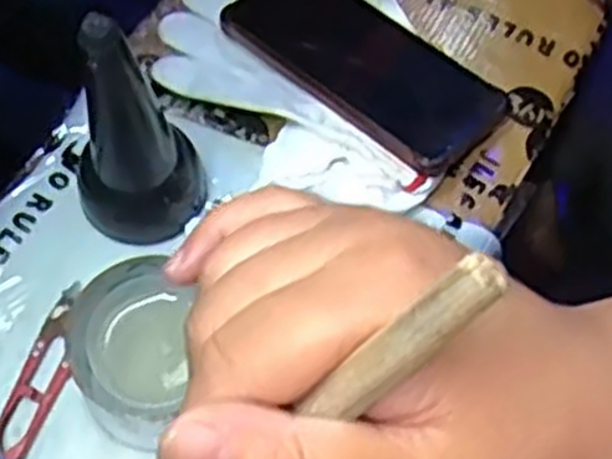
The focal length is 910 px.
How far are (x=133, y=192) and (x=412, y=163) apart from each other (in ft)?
0.502

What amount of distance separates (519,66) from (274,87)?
0.534ft

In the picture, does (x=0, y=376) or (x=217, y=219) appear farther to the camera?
(x=0, y=376)

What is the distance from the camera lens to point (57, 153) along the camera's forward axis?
526 millimetres

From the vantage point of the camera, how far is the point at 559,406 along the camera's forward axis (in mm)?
211

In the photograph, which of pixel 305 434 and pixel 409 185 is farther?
pixel 409 185

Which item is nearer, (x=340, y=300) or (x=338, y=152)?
(x=340, y=300)

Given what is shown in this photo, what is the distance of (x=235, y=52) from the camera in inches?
22.09

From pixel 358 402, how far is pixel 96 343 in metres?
0.255

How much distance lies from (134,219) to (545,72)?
27.5 centimetres

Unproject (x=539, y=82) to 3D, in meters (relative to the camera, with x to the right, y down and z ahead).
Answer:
(0.146, -0.092, 0.582)

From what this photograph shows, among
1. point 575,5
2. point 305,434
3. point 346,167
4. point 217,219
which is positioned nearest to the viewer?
point 305,434

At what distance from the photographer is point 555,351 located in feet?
0.715

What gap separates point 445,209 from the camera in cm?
52.9

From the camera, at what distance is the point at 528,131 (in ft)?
1.855

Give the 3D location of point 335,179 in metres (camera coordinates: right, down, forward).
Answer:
(0.016, -0.027, 0.505)

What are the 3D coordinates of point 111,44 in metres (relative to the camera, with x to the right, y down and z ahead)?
(-0.083, -0.079, 0.393)

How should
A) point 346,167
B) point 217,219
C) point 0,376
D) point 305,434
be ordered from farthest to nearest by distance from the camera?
point 346,167 > point 0,376 > point 217,219 > point 305,434

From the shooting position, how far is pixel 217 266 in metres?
0.237

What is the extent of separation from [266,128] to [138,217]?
0.100m

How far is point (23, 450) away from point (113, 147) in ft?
0.520

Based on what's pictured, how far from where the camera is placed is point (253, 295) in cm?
21.4

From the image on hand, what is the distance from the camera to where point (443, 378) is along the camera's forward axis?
7.84 inches
